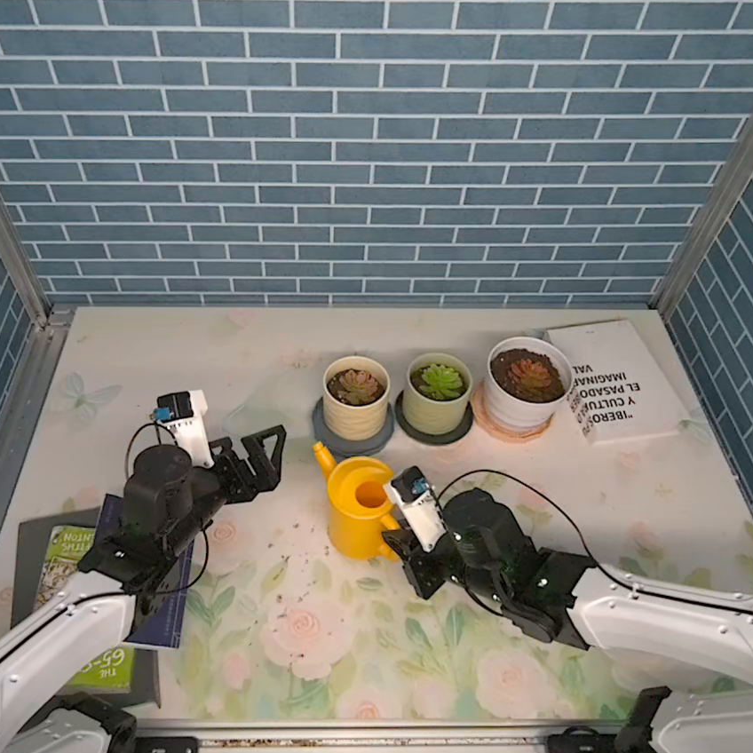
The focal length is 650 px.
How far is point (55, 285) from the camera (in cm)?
124.3
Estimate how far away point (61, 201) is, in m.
1.092
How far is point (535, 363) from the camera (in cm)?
101.8
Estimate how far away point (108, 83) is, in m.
0.937
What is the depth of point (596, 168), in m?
1.055
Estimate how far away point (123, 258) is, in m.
1.184
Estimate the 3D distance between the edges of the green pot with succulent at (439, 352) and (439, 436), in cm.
13.5
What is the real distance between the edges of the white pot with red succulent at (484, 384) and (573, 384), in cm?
15.4
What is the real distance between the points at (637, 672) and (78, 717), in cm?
66.5
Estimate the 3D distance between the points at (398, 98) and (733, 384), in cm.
71.4
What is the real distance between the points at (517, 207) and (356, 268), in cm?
29.5
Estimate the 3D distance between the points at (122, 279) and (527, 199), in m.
0.734
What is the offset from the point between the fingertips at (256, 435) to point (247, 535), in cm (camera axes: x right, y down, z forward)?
-2.5, 15.6, 11.1
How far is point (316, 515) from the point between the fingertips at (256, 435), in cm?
19.6
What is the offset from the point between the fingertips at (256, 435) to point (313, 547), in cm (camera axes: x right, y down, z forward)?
7.2, 17.1, 10.0
